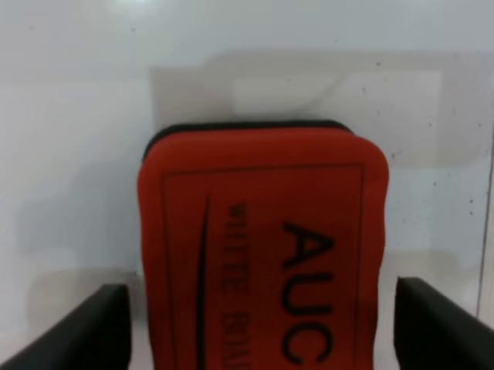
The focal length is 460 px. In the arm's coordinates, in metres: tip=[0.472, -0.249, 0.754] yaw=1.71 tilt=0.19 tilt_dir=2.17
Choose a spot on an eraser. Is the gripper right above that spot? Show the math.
Eraser: at (262, 247)
Where the gripper would land: (263, 307)
Offset right in the image ≈ -0.001 m
Offset up in the image ≈ 0.016 m
Image right, in the arm's axes = (cos(yaw), sin(yaw)) = (cos(1.71), sin(1.71)) = (-0.139, 0.990)
Image up, in the arm's axes = (-sin(yaw), cos(yaw)) = (-0.990, -0.139)
Move = offset right * image right + offset up * image up = -0.001 * (-0.139, 0.990) + 0.016 * (-0.990, -0.139) = (-0.016, -0.003) m
Target = tip + move = (0.472, -0.249) + (-0.016, -0.003) = (0.456, -0.252) m
Length of the move = sqrt((-0.016)^2 + (-0.003)^2) = 0.016 m
Lined up (within 0.02 m)? 0.016 < 0.02, so yes
